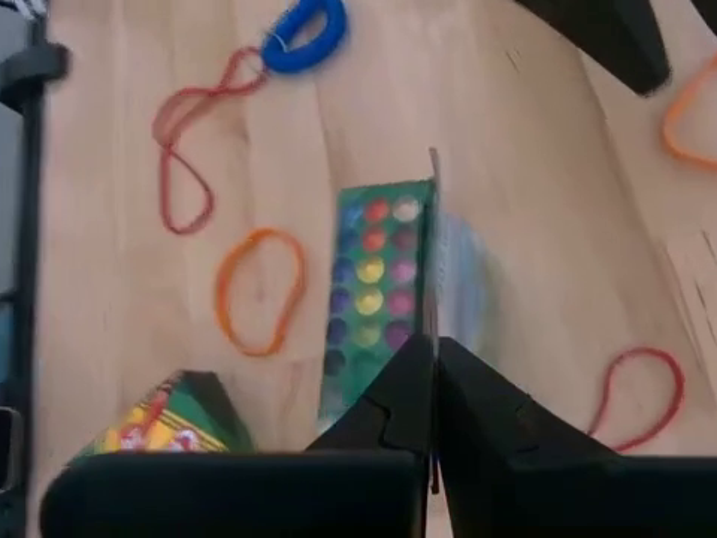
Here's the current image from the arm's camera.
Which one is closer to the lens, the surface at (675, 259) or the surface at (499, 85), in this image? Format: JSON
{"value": "surface at (675, 259)"}
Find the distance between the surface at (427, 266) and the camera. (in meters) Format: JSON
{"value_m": 0.121}
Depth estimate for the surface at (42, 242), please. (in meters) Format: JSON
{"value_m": 0.318}
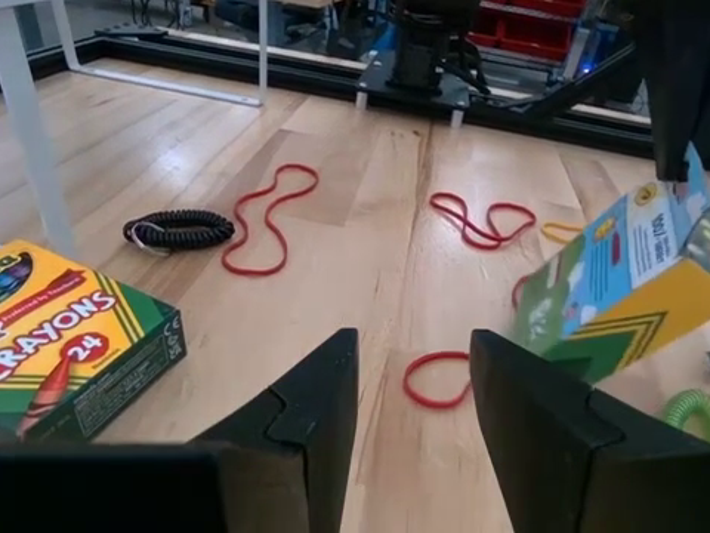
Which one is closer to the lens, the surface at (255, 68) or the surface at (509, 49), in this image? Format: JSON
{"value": "surface at (255, 68)"}
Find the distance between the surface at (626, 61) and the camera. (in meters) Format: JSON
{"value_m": 0.476}
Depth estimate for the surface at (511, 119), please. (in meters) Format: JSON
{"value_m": 0.526}
